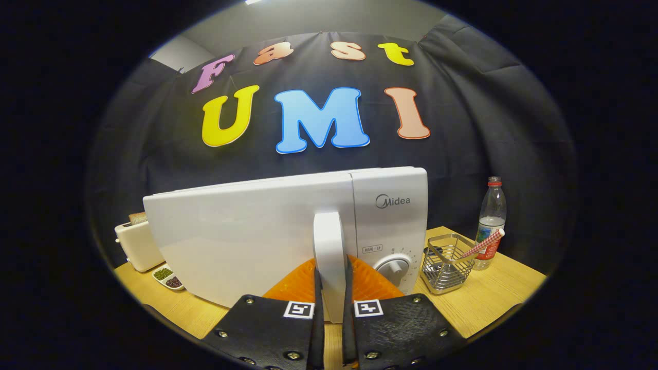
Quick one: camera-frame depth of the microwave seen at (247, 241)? 13.3 centimeters
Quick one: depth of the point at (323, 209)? 13.2 centimeters
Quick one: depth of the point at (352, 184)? 13.1 centimeters
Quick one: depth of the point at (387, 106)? 56.9 centimeters
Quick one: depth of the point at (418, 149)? 57.5 centimeters
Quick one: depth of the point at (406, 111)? 57.3 centimeters
